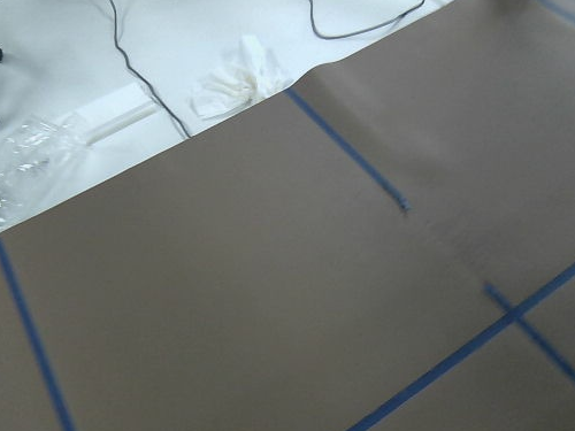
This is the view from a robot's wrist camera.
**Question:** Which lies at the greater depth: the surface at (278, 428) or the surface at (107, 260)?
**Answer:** the surface at (107, 260)

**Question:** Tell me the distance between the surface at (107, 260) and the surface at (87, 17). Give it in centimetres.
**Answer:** about 75.5 cm

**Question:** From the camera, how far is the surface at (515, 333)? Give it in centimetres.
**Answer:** about 52.1 cm

